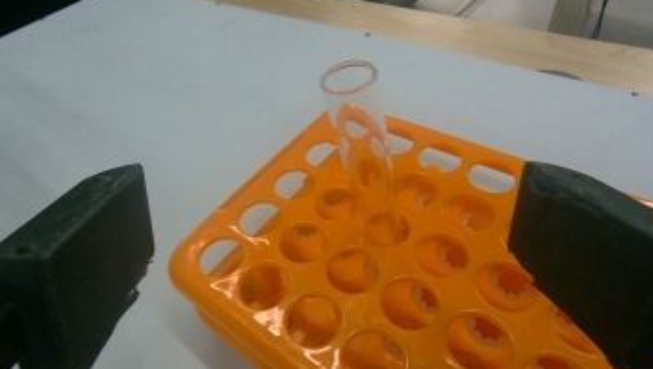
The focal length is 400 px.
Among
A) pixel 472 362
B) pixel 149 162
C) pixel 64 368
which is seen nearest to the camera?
pixel 64 368

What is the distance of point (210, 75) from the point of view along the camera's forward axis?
345 millimetres

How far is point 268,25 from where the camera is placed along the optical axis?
0.40m

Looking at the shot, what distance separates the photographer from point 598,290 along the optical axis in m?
0.07

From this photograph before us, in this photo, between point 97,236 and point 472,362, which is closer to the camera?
point 97,236

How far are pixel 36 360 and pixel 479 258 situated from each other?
0.421 ft

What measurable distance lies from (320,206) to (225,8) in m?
0.36

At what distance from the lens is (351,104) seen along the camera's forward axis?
0.10 m

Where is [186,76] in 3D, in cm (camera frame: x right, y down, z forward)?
(-12.3, -9.4, 34.5)

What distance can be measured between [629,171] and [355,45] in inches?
8.69

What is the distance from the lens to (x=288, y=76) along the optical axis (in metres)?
0.33

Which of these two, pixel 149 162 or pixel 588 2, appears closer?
pixel 149 162

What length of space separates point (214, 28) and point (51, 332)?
1.320 feet

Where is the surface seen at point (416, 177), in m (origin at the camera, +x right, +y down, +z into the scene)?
(0.037, -0.003, 0.172)

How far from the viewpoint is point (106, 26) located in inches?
17.29

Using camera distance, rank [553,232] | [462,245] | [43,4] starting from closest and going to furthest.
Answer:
[553,232] → [462,245] → [43,4]

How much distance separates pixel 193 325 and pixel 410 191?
11.7 cm

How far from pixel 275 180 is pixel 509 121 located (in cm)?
17.0

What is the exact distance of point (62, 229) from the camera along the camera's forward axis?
0.201 ft

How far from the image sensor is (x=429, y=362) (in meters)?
0.12

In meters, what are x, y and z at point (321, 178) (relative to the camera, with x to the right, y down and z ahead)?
(-0.002, -0.002, 0.176)

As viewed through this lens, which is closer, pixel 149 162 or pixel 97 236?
pixel 97 236

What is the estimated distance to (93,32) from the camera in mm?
432
